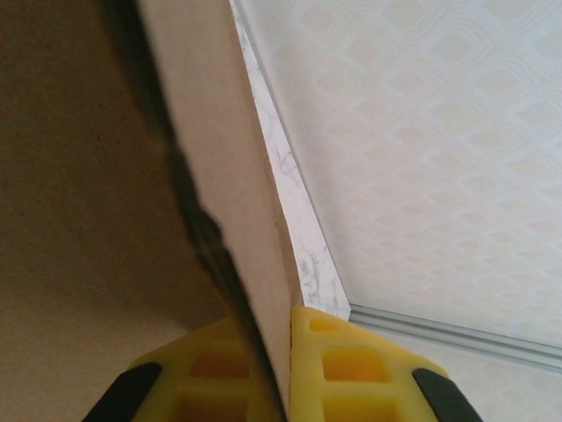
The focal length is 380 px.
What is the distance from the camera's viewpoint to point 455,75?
1.010 ft

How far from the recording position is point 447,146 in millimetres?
371

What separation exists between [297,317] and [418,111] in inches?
12.48

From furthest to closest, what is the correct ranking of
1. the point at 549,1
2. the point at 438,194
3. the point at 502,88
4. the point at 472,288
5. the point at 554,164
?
the point at 472,288, the point at 438,194, the point at 554,164, the point at 502,88, the point at 549,1

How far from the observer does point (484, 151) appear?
0.36m

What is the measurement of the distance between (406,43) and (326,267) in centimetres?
35.7

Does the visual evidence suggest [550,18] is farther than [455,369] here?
No

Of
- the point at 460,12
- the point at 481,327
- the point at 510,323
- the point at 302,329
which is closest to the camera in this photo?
the point at 302,329

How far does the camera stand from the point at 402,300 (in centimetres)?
70.8

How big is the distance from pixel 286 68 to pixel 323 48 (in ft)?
0.15

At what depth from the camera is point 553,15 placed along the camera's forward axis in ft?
0.81

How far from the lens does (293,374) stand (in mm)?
64

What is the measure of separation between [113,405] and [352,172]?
1.403 ft

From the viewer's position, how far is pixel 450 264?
0.55 metres

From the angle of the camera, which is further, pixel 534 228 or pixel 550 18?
pixel 534 228

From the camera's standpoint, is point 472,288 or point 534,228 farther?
point 472,288

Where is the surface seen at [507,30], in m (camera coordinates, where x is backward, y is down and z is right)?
(-0.265, -0.129, 0.162)

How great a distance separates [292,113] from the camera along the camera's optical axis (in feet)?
1.35

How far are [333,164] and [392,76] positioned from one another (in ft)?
0.48

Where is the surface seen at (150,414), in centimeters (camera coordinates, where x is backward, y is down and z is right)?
(-5.2, 2.8, -1.8)

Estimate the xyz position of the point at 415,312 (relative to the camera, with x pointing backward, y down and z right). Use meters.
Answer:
(-0.735, 0.199, 0.263)

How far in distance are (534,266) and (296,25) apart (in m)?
0.42

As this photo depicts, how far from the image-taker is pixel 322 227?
582 mm
